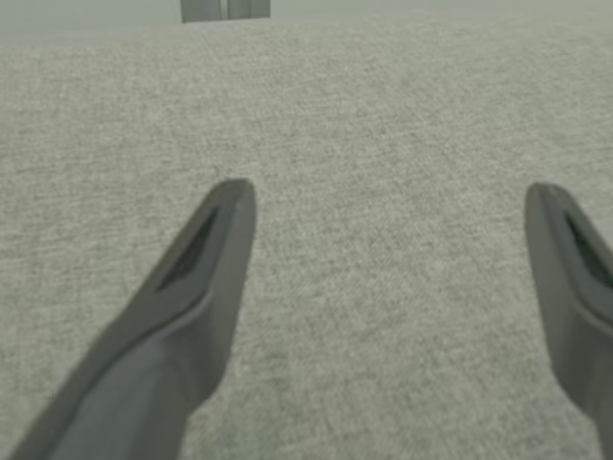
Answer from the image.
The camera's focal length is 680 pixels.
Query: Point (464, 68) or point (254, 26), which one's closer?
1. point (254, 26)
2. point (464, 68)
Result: 2
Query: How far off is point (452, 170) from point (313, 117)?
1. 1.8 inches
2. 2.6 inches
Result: 1
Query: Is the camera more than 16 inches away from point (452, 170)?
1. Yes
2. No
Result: 2
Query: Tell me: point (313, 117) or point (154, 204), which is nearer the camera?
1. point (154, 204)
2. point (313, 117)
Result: 1
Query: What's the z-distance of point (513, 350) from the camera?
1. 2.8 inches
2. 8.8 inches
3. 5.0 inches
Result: 3
